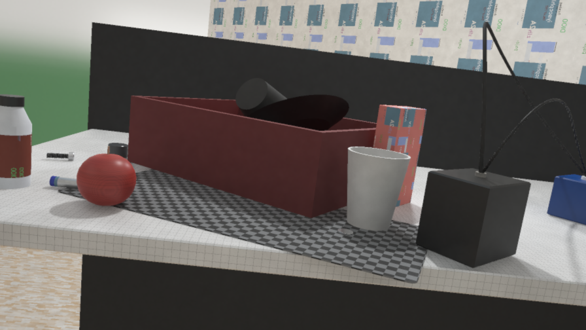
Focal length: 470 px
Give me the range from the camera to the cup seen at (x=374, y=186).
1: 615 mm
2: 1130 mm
1
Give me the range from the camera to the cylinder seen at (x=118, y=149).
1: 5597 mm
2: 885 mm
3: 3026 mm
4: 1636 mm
2
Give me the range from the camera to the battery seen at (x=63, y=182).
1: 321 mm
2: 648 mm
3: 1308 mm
2
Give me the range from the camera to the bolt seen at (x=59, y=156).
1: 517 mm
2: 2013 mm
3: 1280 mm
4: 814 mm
4
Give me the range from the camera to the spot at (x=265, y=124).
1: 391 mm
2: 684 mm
2
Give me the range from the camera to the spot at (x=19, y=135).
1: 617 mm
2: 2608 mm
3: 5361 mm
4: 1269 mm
1
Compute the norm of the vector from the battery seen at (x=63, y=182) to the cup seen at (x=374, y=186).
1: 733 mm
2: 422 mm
2
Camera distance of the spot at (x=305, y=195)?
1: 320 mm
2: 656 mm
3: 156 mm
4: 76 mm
2
